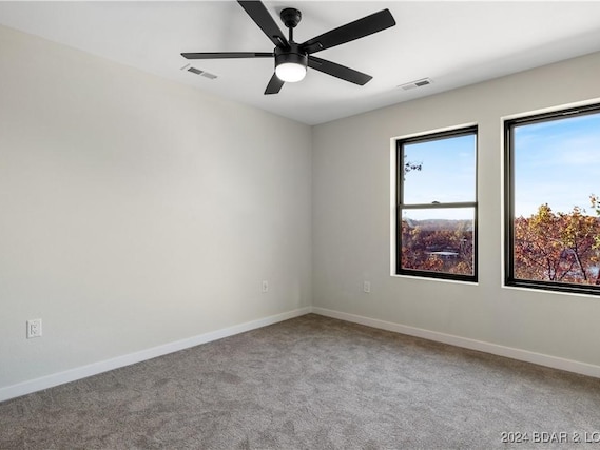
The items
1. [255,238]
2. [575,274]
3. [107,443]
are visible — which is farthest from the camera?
[255,238]

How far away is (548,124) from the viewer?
3.05 metres

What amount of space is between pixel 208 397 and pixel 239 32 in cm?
255

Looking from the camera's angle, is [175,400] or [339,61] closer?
[175,400]

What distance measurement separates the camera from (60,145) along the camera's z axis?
276 cm

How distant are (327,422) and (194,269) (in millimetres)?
2016

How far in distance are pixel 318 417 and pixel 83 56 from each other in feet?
10.4

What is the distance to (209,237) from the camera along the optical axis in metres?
3.72

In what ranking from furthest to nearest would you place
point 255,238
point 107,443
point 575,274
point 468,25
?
1. point 255,238
2. point 575,274
3. point 468,25
4. point 107,443

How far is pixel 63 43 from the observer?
277 cm

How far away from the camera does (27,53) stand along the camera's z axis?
262cm

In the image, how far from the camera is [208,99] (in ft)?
12.2

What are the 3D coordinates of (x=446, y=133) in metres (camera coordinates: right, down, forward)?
(1.54, -0.96, 3.71)

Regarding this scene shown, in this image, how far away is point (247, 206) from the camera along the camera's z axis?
4.08 meters

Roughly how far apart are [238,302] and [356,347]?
1.37 m

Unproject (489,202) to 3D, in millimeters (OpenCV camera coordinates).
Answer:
(1768, -206, 3265)

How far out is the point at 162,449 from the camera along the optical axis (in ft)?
6.33

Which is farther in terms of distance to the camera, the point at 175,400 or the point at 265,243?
the point at 265,243

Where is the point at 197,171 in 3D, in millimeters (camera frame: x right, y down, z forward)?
(-1017, -537, 3625)

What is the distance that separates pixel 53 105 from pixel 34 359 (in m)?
1.85

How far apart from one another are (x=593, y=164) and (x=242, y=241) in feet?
10.9

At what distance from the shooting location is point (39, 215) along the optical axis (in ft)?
8.74

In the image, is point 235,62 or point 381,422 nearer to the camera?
point 381,422
